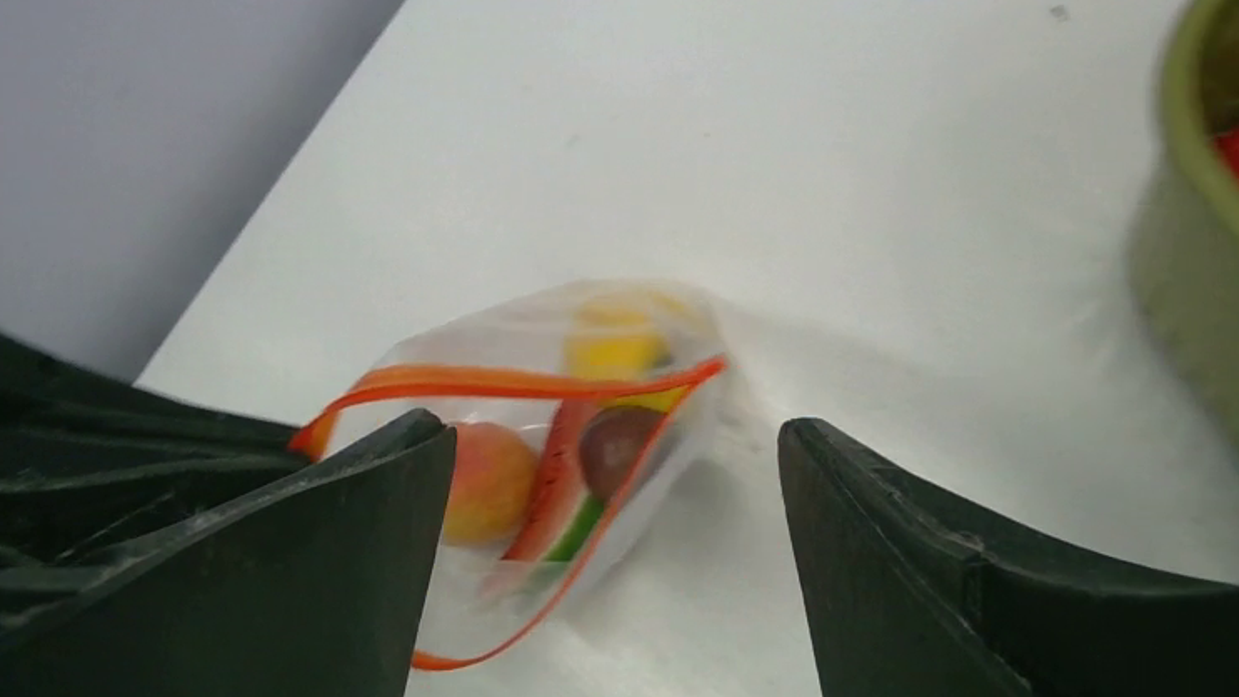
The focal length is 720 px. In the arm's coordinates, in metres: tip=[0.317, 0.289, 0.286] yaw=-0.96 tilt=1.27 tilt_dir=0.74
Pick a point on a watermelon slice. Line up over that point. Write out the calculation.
Watermelon slice: pixel (566, 464)
Going straight down, the gripper lands at: (806, 543)
Gap right in the image: about -0.125 m
Gap up in the image: about 0.043 m
Image right, in the arm's axes = (cos(yaw), sin(yaw)) = (cos(-0.96), sin(-0.96)) = (0.574, -0.819)
Image up, in the arm's axes = (-sin(yaw), cos(yaw)) = (0.819, 0.574)
Move = gap right * image right + gap up * image up = -0.125 * (0.574, -0.819) + 0.043 * (0.819, 0.574) = (-0.037, 0.127) m
Target = tip + move = (0.317, 0.289) + (-0.037, 0.127) = (0.280, 0.416) m
Length of the move = sqrt((-0.037)^2 + 0.127^2) = 0.132 m
Already lined up (within 0.02 m)? 0.132 >= 0.02, so no
